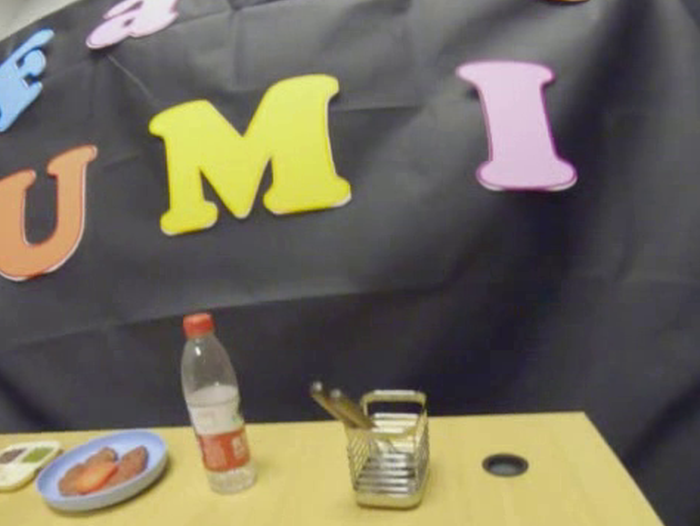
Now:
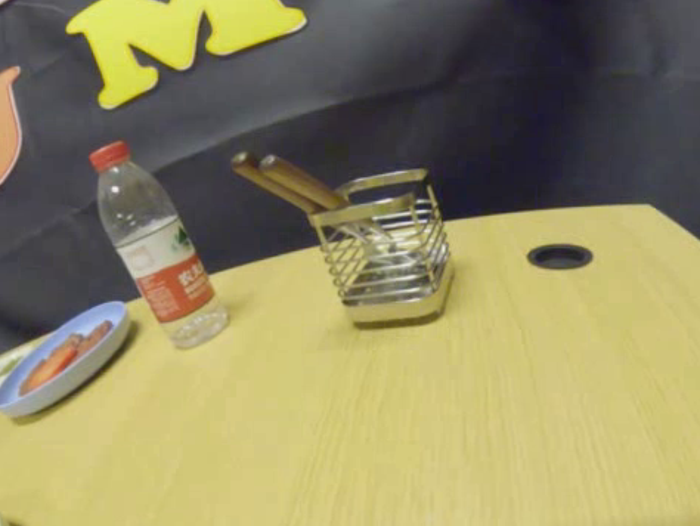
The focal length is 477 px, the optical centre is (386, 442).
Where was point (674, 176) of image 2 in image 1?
[617, 373]
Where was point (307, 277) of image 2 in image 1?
[321, 449]
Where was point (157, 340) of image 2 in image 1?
[194, 478]
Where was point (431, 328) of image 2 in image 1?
[411, 515]
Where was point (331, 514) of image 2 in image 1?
out of view
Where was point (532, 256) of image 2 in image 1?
[485, 462]
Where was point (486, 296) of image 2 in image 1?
[450, 493]
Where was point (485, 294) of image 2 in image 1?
[449, 492]
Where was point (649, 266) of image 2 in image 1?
[568, 480]
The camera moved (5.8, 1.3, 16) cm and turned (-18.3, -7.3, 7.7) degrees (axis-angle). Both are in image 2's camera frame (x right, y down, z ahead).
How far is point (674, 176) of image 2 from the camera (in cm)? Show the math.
In image 1: (617, 373)
Lens distortion: too large to triangulate
Depth by eye ≈ 46.5 cm
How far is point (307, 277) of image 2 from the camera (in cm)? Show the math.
In image 1: (321, 449)
Lens distortion: too large to triangulate
Depth by eye ≈ 46.6 cm
